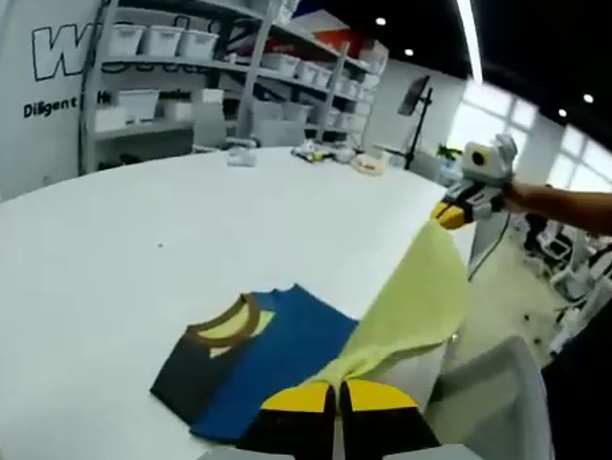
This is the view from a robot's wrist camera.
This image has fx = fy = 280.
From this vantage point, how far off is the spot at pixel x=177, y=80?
approximately 2370 mm
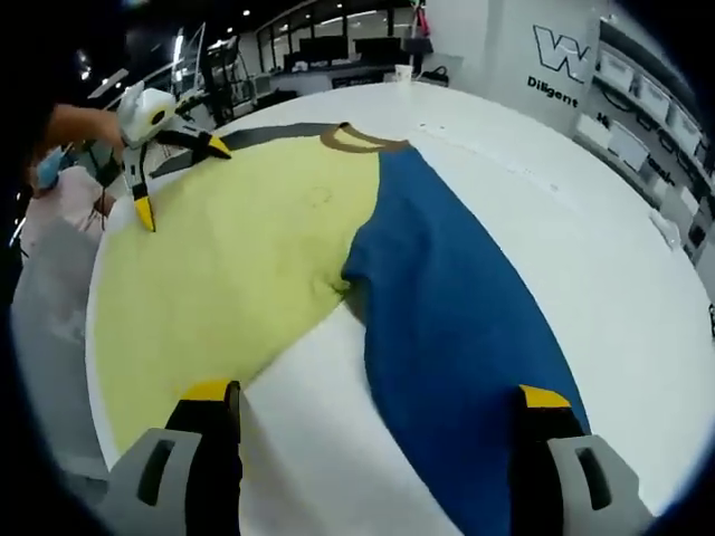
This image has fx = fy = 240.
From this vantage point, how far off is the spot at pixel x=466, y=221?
approximately 179 mm
